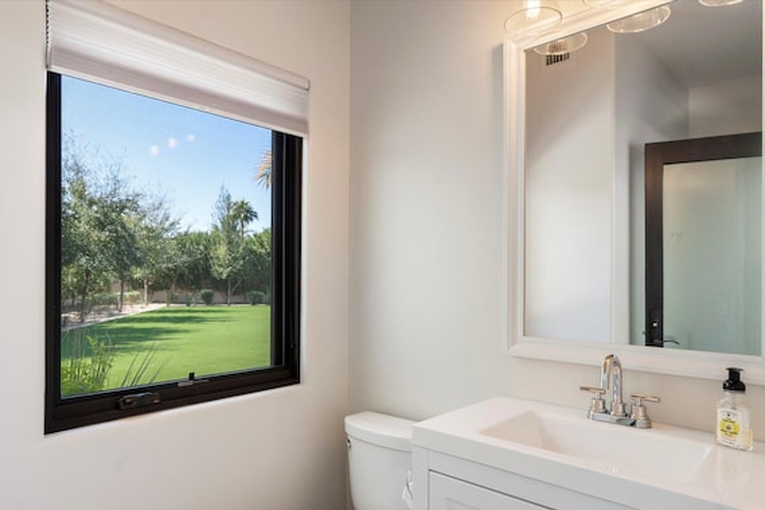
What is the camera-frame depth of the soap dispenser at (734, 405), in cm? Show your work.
Edges: (733, 366), (733, 448)
Physical size across the line of sight ≈ 18.0 cm
Apparent size = 448 - 366 = 82 px
Focal length ≈ 500 px
Depth = focal length * physical size / apparent size = 500 * 18.0 / 82 = 109.8 cm
